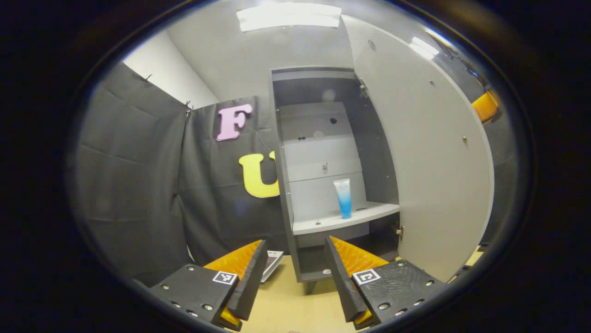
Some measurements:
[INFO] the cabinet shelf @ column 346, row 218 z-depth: 42.2 centimetres.
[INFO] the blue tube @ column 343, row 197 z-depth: 43.3 centimetres.
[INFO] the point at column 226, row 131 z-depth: 100.4 centimetres.
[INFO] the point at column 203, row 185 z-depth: 88.5 centimetres.
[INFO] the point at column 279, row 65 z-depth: 175.2 centimetres.
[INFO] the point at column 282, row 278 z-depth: 51.0 centimetres.
